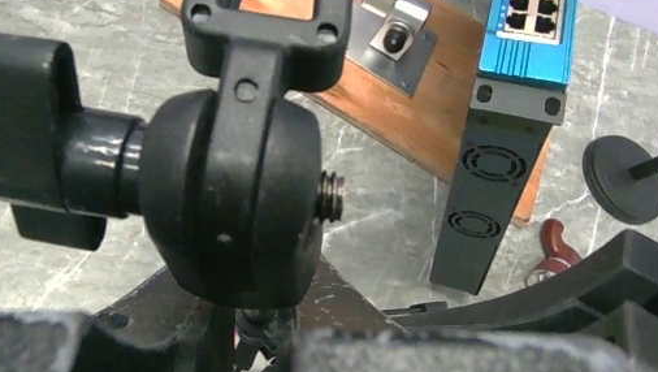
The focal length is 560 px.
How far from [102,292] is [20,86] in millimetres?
391

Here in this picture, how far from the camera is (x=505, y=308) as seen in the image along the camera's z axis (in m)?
0.175

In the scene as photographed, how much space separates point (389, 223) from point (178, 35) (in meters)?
0.275

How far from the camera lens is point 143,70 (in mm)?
508

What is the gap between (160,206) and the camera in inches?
2.93

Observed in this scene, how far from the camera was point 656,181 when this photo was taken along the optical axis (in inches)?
27.17

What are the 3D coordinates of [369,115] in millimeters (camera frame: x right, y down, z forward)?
(41, -73, 575)

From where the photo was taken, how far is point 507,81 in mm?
279

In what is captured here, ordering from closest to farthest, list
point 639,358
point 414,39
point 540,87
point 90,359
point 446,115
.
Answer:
1. point 90,359
2. point 639,358
3. point 540,87
4. point 414,39
5. point 446,115

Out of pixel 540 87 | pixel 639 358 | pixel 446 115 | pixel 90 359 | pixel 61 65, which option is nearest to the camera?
pixel 90 359

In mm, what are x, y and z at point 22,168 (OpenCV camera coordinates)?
(-46, -3, 82)

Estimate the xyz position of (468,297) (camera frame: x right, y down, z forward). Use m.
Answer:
(0.132, 0.105, 0.553)

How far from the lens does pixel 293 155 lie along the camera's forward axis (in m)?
0.076

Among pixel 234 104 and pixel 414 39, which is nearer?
pixel 234 104

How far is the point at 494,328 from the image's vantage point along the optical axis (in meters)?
0.171

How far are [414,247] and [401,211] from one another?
0.123 ft

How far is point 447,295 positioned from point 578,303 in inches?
15.79

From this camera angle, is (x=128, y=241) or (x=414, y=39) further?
(x=414, y=39)

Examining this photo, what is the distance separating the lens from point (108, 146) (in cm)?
8.1

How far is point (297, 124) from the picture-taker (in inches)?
3.08

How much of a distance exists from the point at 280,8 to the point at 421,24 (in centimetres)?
14.7

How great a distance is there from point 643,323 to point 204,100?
0.360 ft

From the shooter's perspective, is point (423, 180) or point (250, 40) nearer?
point (250, 40)
